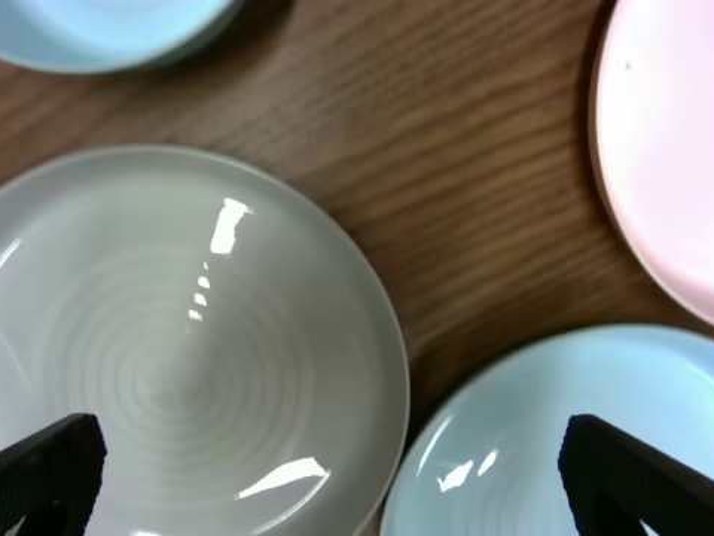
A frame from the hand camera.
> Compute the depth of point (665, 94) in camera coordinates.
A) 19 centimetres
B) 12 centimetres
A
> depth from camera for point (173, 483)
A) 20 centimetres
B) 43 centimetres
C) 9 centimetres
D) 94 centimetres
A
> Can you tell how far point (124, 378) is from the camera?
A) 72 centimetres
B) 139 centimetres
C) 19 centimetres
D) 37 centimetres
C
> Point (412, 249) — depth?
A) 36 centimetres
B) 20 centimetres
B
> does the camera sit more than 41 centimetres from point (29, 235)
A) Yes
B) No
B
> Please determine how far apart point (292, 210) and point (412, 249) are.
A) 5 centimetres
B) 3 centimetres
A
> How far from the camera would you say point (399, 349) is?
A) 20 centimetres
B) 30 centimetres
A
